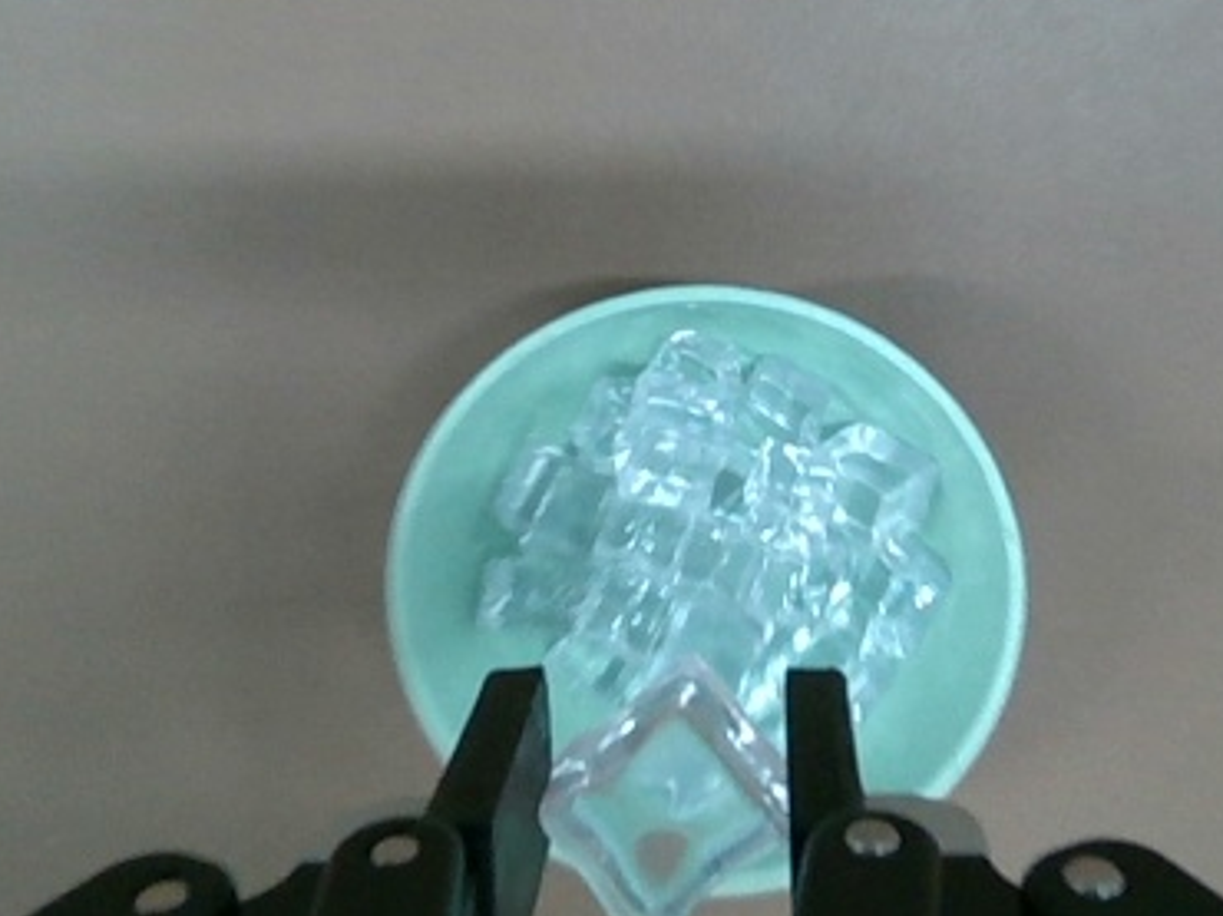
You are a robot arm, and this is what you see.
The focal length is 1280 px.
Input: Is the single ice cube at (662, 805)'s width under 0.07 meters?
Output: yes
Input: How far does the single ice cube at (662, 805) lie from the point of view of this shot?
Output: 0.186 meters
